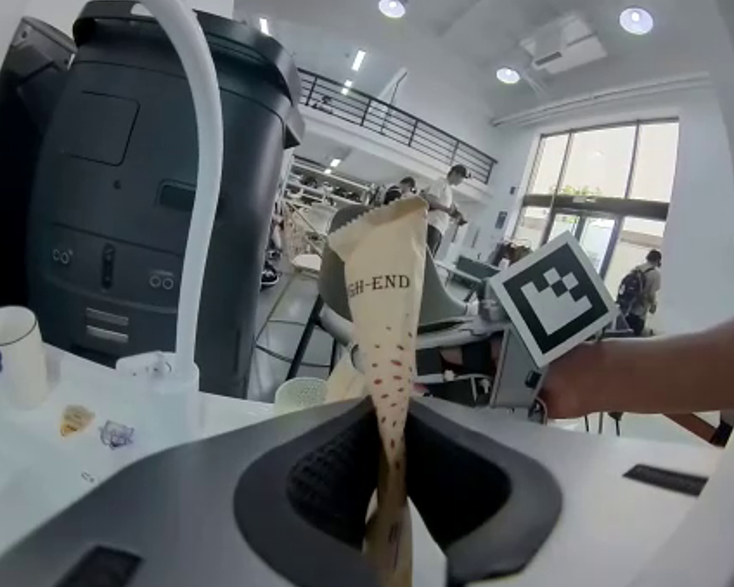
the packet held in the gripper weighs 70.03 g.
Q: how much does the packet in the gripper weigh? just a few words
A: 70.03 g
Q: whats closer to the camera the paper-wrapped toothbrush seen at x=383, y=340 or pixel x=158, y=392
A: The paper-wrapped toothbrush seen at x=383, y=340 is nearer.
Q: So how far away from us is pixel x=373, y=80 in this picture? Give it in metres.
A: Roughly 4.62 m.
Q: Find the distance between pixel x=373, y=80 and the paper-wrapped toothbrush seen at x=383, y=340. Give it in metres.
A: Best guess: 6.47 m.
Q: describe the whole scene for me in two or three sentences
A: a dark gripper holds a slim beige packet over a white table, with a big dark bin-like container on the left and someone's arm reaching in from the right next to a black-and-white square marker. behind that is a bright room with people, a railed upper level and tall windows. a white cup and a couple of small items sit on the left side of the table.
Q: Give me the depth of pixel x=279, y=129. Give it in metres.
A: Around 0.47 m.
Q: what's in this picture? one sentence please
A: a gripper is holding a narrow beige packet with red specks above a white table, in a bright, high-ceilinged room with a few people in the background.
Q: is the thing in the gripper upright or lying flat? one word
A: upright
